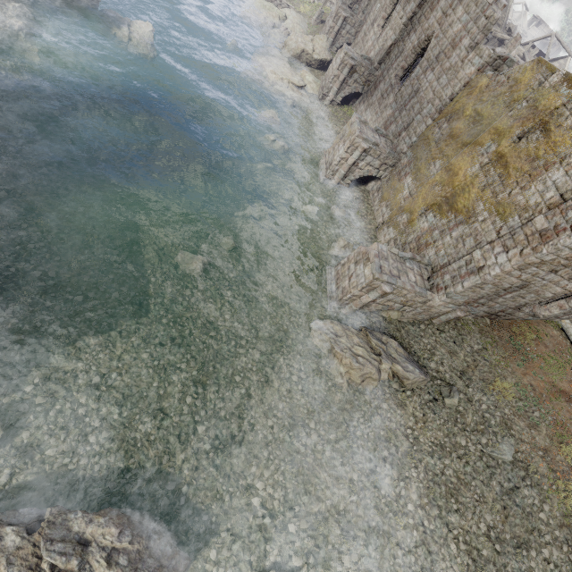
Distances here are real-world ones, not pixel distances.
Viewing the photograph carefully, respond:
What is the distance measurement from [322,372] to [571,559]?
10.8m

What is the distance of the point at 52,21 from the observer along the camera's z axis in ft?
50.9

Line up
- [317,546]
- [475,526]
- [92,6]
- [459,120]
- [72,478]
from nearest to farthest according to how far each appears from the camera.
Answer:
1. [72,478]
2. [317,546]
3. [475,526]
4. [459,120]
5. [92,6]

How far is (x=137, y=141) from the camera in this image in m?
14.9

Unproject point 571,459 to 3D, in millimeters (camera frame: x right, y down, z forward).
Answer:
(11591, 7056, 11609)

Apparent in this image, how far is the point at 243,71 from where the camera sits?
21.8 meters

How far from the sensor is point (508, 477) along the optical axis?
36.3 ft

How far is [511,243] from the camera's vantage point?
10242mm

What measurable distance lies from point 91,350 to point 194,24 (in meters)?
27.5

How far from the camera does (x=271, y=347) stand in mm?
11508

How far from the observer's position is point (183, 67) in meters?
19.8

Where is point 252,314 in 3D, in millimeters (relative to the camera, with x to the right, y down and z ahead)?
(-1410, 1184, 12031)

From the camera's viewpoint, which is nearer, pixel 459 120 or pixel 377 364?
pixel 377 364

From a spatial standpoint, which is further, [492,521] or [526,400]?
[526,400]

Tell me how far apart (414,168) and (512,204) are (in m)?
6.20

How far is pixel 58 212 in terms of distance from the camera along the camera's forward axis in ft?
36.1

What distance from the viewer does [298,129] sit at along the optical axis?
2091cm

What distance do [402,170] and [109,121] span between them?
1609 centimetres

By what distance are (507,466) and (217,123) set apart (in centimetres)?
2288

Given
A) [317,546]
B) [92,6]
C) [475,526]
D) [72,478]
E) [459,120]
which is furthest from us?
[92,6]

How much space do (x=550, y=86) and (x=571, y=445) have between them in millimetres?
13955

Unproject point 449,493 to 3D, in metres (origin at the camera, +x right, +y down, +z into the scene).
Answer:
(5.96, 7.59, 10.45)

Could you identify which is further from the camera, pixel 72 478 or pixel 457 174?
pixel 457 174
